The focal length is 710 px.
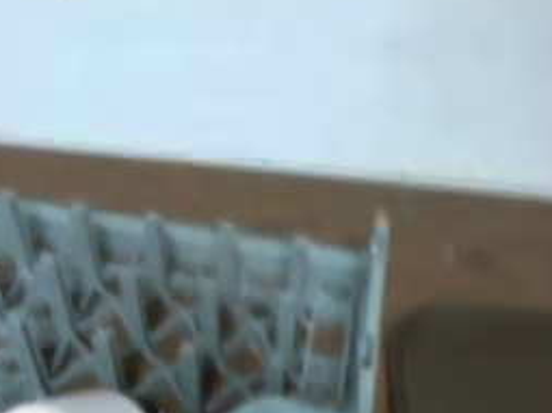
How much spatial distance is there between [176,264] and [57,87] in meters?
0.214

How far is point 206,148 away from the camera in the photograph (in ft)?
2.265

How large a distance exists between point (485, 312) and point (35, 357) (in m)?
0.344

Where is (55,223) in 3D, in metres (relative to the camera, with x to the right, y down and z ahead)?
(-0.161, 0.014, 0.533)

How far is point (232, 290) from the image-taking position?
1.818ft

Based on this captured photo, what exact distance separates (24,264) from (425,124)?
0.364m

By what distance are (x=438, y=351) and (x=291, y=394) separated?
0.124m

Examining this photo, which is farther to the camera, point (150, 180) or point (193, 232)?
point (150, 180)

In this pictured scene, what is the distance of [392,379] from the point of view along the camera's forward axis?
1.671ft

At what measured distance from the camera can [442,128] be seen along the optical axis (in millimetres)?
652

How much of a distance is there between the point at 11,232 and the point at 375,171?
1.100 feet

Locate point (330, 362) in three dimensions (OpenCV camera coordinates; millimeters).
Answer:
(40, 113, 501)

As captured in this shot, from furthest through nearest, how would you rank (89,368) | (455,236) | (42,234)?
(455,236) → (42,234) → (89,368)

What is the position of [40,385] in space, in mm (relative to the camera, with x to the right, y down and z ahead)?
(-157, 121, 475)

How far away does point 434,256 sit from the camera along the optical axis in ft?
2.023

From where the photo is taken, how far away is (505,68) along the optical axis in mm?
608

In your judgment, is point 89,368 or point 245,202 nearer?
point 89,368

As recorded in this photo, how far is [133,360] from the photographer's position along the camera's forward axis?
1.661 ft

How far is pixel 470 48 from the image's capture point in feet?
1.968

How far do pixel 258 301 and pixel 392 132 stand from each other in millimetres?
219

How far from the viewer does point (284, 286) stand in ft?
1.847

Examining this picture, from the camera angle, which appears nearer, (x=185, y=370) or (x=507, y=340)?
(x=185, y=370)

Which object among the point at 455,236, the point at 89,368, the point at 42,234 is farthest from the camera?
the point at 455,236
